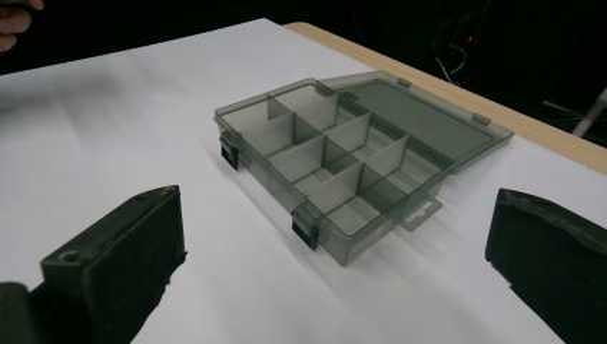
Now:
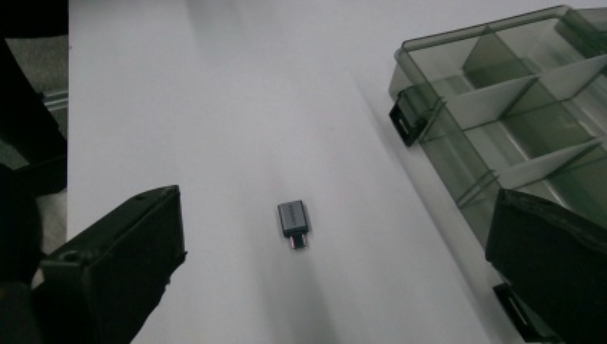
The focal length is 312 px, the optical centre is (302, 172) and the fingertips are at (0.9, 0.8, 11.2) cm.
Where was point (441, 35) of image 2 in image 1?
[239, 103]
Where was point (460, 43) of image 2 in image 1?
[254, 107]
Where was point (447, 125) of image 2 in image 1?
[254, 155]
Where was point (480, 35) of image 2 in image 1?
[265, 100]
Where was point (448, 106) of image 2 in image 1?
[254, 145]
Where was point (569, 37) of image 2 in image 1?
[324, 96]
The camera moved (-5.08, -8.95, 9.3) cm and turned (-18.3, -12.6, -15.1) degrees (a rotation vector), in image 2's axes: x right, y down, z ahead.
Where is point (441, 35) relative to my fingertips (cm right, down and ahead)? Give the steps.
Same point in image 1: (239, 103)
Lens distortion: small
Without the rotation = (239, 103) rotated by (18.3, 12.6, 15.1) degrees = (341, -18)
Shift in x = 341 − 441 = -100 px
Pixels from centre = 341 − 302 = 39 px
Depth = (focal length × move right − pixels from centre × move ahead) ÷ shift = (312 × (-5.08) − 39 × 9.3) ÷ (-100) = (-1584.96 − 362.7) ÷ (-100) = -1947.66 ÷ (-100) = 19.5 cm
Right of the camera ≈ 8.8 cm
Down from the camera ≈ -8.7 cm
From the fingertips = (right, down, depth) − fingertips = (8.8, -8.7, 19.5) − (0.9, 0.8, 11.2) = (7.9, -9.5, 8.3) cm
Is that point where the fingertips would close? no
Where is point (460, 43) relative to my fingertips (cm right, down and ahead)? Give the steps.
Same point in image 1: (254, 107)
Lens distortion: small
Without the rotation = (254, 107) rotated by (18.3, 12.6, 15.1) degrees = (356, -10)
Shift in x = 356 − 460 = -104 px
Pixels from centre = 356 − 302 = 54 px
Depth = (focal length × move right − pixels from centre × move ahead) ÷ shift = (312 × (-5.08) − 54 × 9.3) ÷ (-104) = (-1584.96 − 502.2) ÷ (-104) = -2087.16 ÷ (-104) = 20.1 cm
Right of the camera = (x − centre x) × depth ÷ focal length = (460 − 302) × 20.1 ÷ 312 = 10.2 cm
Down from the camera = (y − centre y) × depth ÷ focal length = (43 − 172) × 20.1 ÷ 312 = -8.3 cm
From the fingertips = (right, down, depth) − fingertips = (10.2, -8.3, 20.1) − (0.9, 0.8, 11.2) = (9.3, -9.1, 8.9) cm
Is that point where the fingertips would close? no
